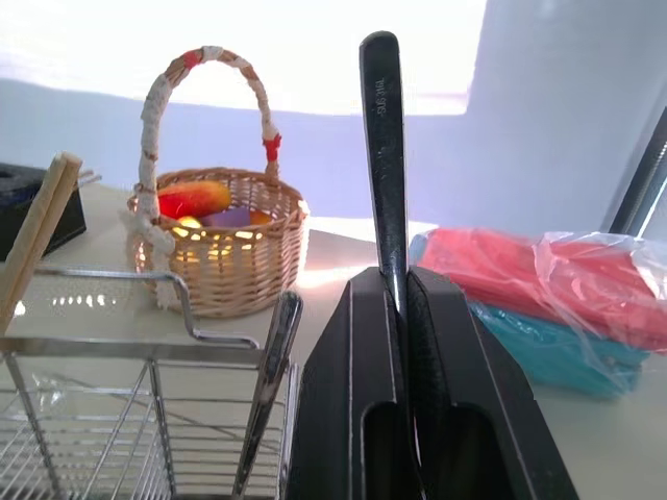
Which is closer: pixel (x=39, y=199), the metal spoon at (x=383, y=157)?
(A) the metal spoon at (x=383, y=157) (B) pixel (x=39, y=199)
A
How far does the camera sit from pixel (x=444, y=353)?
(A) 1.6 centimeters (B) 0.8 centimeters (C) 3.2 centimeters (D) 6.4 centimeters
D
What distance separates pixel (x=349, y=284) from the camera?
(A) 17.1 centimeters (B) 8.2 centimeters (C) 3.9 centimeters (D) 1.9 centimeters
B
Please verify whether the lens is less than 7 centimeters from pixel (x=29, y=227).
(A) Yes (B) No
B
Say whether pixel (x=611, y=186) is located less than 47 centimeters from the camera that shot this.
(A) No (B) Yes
A
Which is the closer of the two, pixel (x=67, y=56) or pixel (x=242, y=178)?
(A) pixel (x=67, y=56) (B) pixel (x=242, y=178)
B
